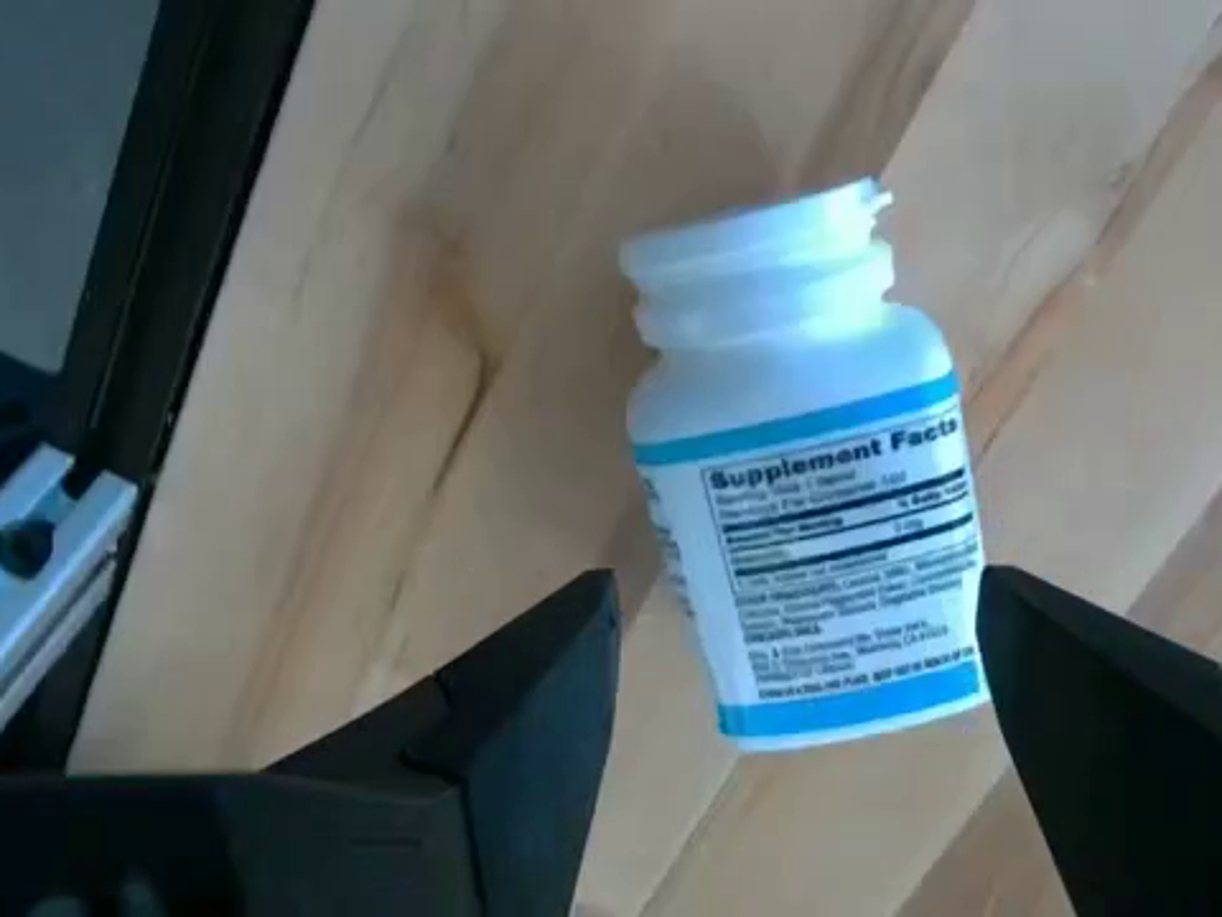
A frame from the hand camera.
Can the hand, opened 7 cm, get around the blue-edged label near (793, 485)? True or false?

true

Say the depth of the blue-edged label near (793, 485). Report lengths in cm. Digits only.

11.8

